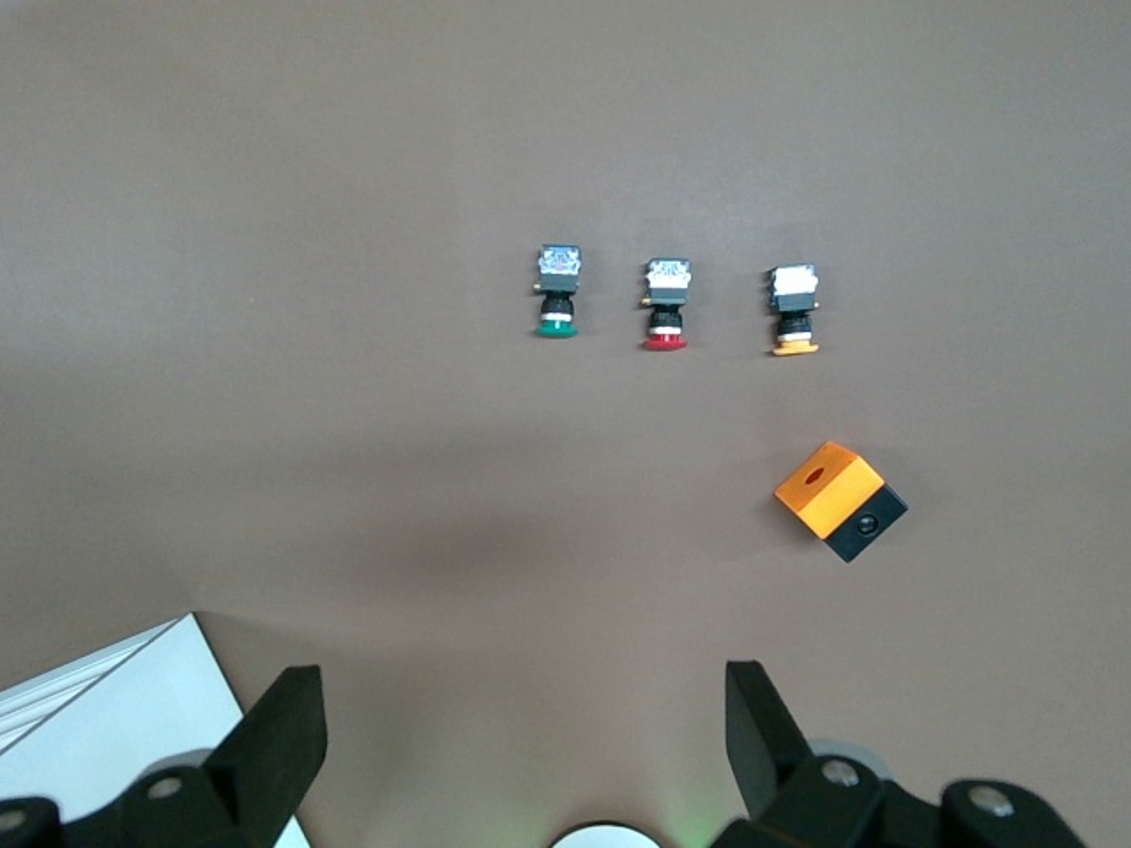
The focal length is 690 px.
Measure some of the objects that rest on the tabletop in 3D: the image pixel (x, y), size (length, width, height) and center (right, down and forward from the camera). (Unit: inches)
1. orange and black block: [836, 493]; [2.9, 2.8, 3.0]; [9.6, 2.5, 24.2] in
2. small toy figure: [667, 280]; [3.2, 1.4, 1.2]; [3.5, -4.2, 24.2] in
3. small toy figure: [559, 264]; [3.1, 1.4, 1.1]; [-0.3, -4.7, 24.3] in
4. small toy figure: [792, 295]; [3.1, 1.5, 1.1]; [8.0, -4.0, 24.2] in

